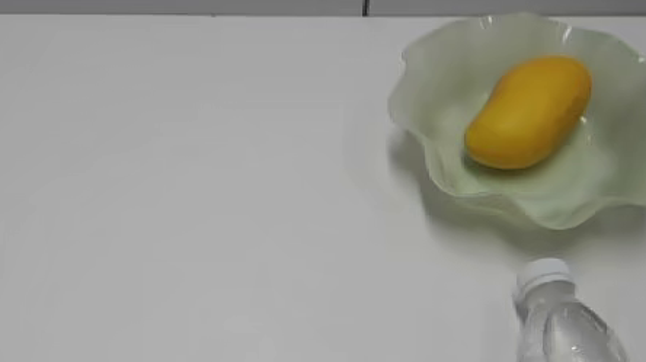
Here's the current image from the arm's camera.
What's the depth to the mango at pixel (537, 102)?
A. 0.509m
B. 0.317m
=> A
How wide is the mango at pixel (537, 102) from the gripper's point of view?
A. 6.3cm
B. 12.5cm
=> A
